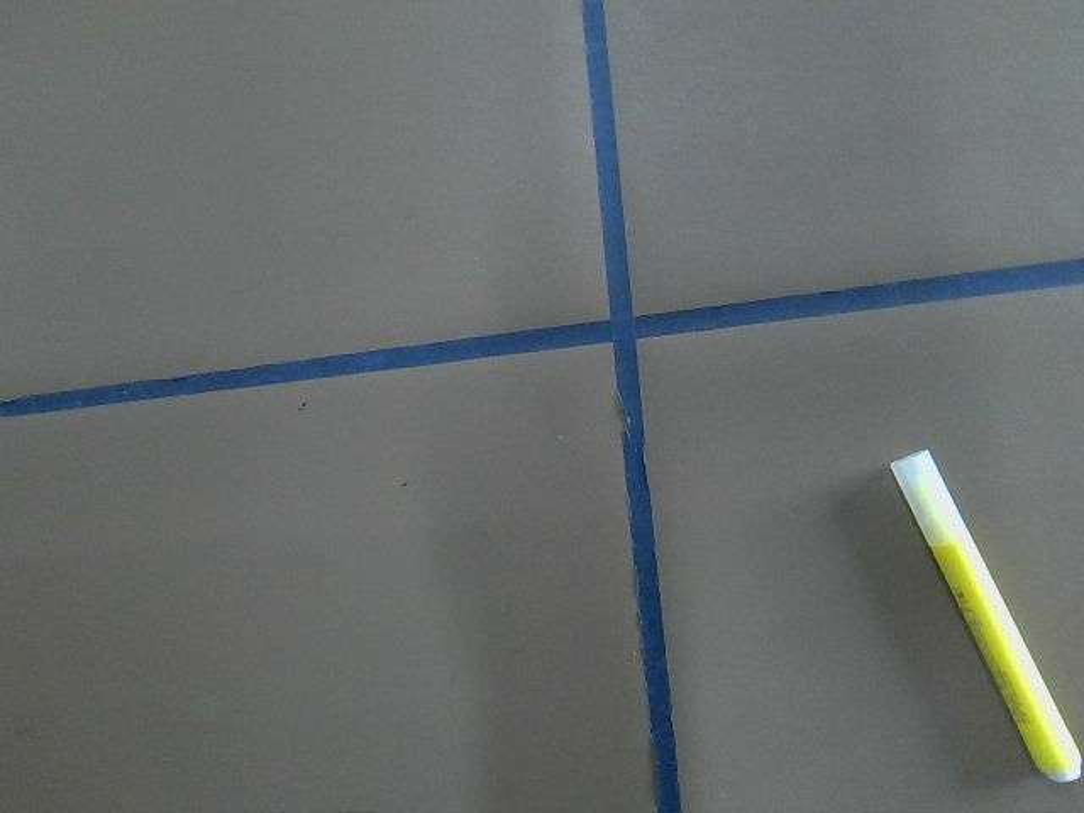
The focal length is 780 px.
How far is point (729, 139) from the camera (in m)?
0.34
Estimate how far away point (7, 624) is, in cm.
41.5
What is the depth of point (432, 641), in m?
0.36
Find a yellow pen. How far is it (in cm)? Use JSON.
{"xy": [979, 602], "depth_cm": 30.2}
